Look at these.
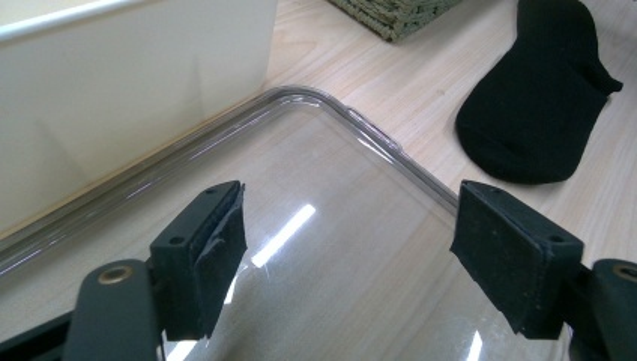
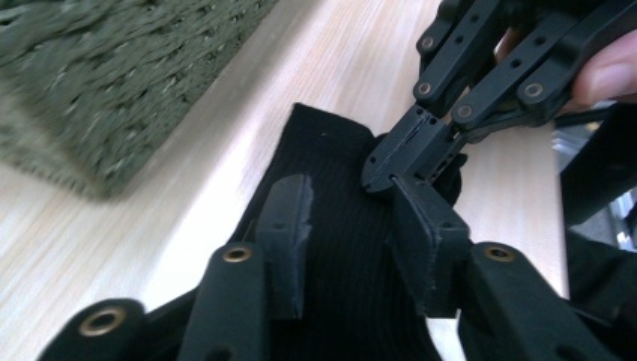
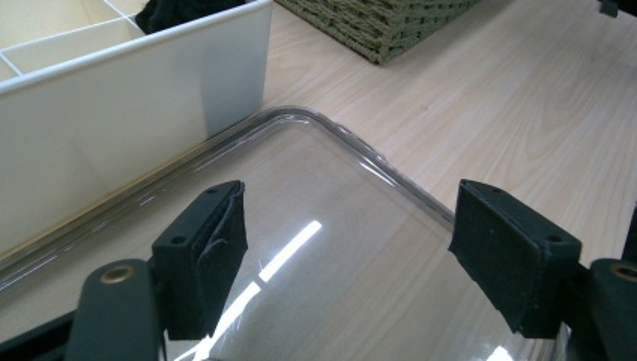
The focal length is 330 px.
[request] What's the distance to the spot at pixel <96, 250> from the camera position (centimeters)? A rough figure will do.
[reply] 15 cm or so.
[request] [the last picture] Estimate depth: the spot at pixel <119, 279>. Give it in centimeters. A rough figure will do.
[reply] It's 6 cm away.
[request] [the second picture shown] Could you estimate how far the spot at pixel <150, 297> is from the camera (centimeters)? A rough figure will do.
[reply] The spot at pixel <150, 297> sits about 12 cm away.
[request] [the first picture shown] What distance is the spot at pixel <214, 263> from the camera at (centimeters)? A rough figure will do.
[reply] Estimated at 7 cm.
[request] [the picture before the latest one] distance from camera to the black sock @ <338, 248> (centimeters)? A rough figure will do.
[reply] I'd say 12 cm.
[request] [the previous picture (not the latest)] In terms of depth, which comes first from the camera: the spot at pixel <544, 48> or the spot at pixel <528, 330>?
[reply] It looks like the spot at pixel <528, 330> is nearer.
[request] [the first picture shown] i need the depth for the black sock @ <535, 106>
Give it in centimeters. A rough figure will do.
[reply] Somewhere near 23 cm.
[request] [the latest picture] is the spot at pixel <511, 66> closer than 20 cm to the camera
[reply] no
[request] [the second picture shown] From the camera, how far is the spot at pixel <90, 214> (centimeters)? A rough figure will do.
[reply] 13 cm from the camera.
